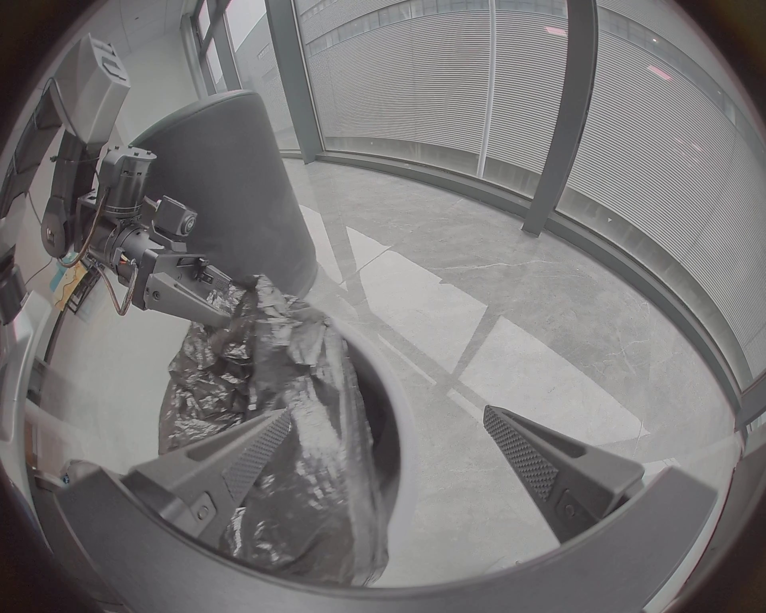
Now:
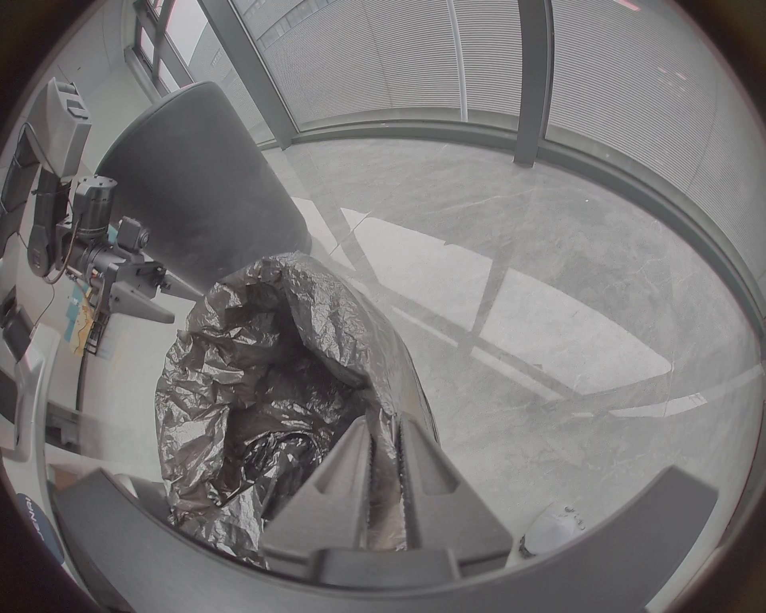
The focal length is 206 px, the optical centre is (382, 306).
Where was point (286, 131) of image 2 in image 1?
[312, 146]
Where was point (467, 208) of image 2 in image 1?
[470, 270]
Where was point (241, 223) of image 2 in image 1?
[255, 248]
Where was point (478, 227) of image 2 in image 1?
[477, 292]
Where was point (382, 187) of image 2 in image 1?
[394, 231]
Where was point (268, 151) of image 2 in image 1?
[291, 160]
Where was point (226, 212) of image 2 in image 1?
[243, 235]
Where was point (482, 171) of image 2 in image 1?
[490, 233]
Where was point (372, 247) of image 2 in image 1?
[374, 291]
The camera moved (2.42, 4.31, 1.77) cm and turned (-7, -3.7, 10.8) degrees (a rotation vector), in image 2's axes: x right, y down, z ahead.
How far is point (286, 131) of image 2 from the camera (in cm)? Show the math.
In image 1: (312, 146)
Lens distortion: too large to triangulate
Depth ≈ 108.0 cm
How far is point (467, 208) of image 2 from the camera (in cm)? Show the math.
In image 1: (470, 270)
Lens distortion: too large to triangulate
Depth ≈ 45.7 cm
